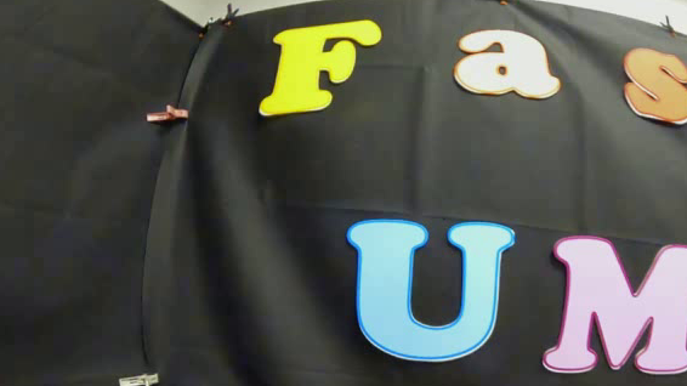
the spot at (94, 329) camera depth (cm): 69.8
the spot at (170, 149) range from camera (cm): 101.6
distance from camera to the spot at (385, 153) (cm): 87.2
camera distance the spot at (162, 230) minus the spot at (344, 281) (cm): 12.5
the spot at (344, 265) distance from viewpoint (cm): 82.2
